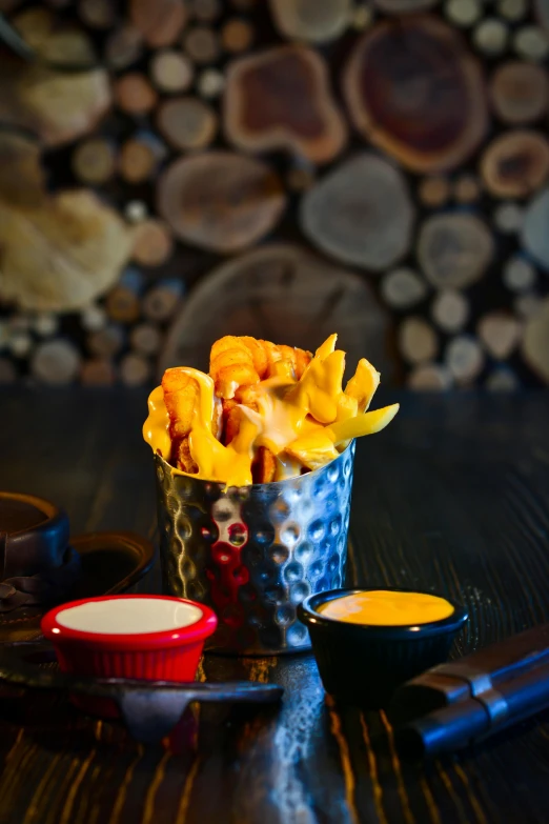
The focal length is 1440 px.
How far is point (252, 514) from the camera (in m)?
0.630
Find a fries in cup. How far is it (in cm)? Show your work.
Pixel: (261, 410)
Edges: (143, 427), (398, 404)
Apparent size = sqrt((398 - 143)^2 + (427 - 404)^2) = 256 px
True size ≈ 11.3 cm
Distance = focal length * true size / apparent size = 1440 * 11.3 / 256 = 63.6 cm
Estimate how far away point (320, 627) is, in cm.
58.1
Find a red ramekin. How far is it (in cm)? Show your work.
Pixel: (127, 649)
Edges: (56, 654), (203, 643)
Apparent size = sqrt((203 - 56)^2 + (654 - 643)^2) = 147 px
True size ≈ 5.7 cm
Distance = focal length * true size / apparent size = 1440 * 5.7 / 147 = 55.8 cm
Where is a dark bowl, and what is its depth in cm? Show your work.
Pixel: (373, 648)
Edges: (314, 652), (451, 644)
Apparent size = sqrt((451 - 314)^2 + (652 - 644)^2) = 137 px
True size ≈ 5.4 cm
Distance = focal length * true size / apparent size = 1440 * 5.4 / 137 = 56.8 cm
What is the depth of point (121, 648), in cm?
55.2
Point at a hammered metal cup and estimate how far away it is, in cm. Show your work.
Pixel: (256, 549)
Edges: (163, 575), (348, 524)
Apparent size = sqrt((348 - 163)^2 + (575 - 524)^2) = 192 px
True size ≈ 8.5 cm
Distance = focal length * true size / apparent size = 1440 * 8.5 / 192 = 63.8 cm
